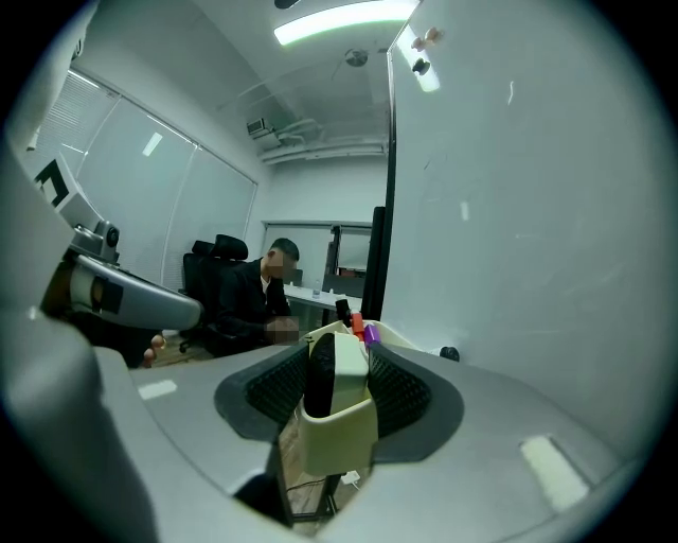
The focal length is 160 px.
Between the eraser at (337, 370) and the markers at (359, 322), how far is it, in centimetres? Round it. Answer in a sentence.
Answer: A straight line from the markers at (359, 322) to the eraser at (337, 370) would be 9cm long.
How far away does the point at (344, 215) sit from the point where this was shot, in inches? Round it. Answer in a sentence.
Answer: The camera is separated from the point at (344, 215) by 86in.
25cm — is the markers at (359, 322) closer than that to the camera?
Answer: Yes
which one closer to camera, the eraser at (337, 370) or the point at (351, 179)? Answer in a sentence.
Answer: Of the eraser at (337, 370) and the point at (351, 179), the shallower in depth is the eraser at (337, 370).
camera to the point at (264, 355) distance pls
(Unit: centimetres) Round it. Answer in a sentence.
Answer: Seen from the camera, the point at (264, 355) lies at a depth of 8cm.
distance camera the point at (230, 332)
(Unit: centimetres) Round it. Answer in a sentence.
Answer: The point at (230, 332) sits 72cm from the camera.
